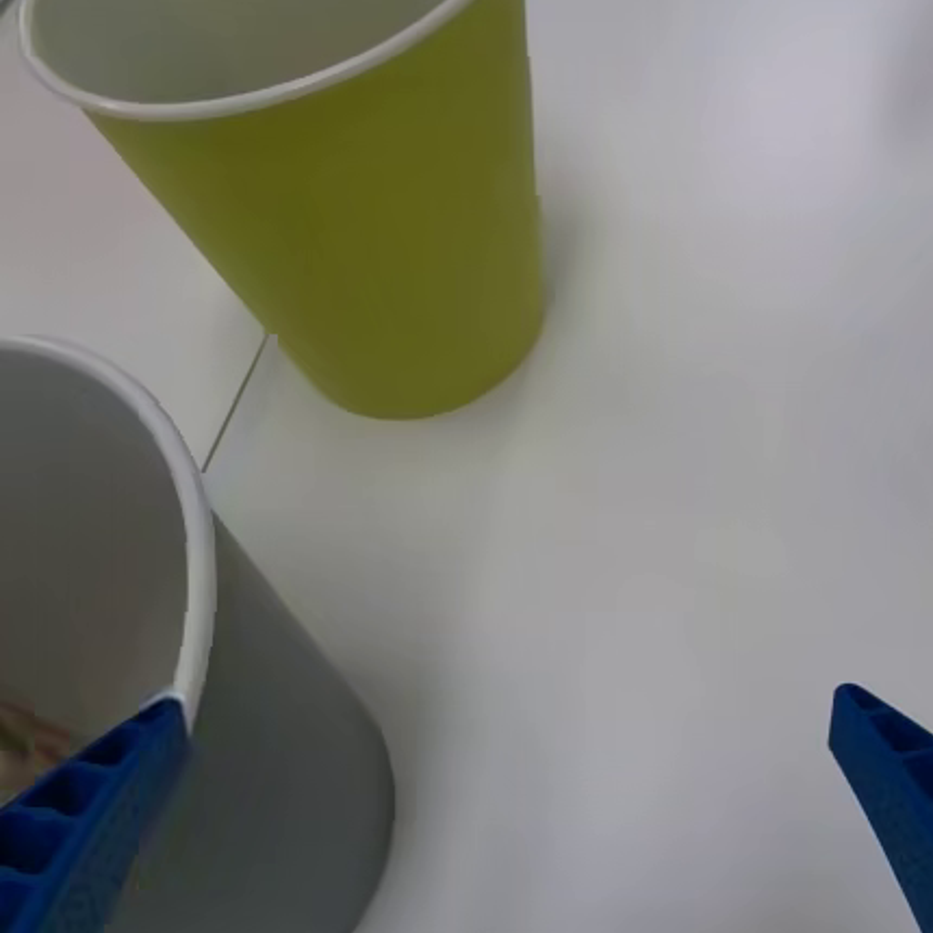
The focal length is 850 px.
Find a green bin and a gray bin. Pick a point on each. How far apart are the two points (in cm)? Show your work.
Green bin: at (378, 192), depth ~ 33.2 cm
Gray bin: at (215, 823), depth ~ 21.3 cm
Gap across the image ~ 20.0 cm
Depth gap = 33.2 - 21.3 = 11.9 cm
Straight-line distance = sqrt(gap across the image**2 + depth gap**2) = sqrt(20.0**2 + 11.9**2) = 23.3 cm
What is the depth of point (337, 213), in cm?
33.4
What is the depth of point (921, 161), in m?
0.507
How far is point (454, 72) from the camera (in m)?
0.306
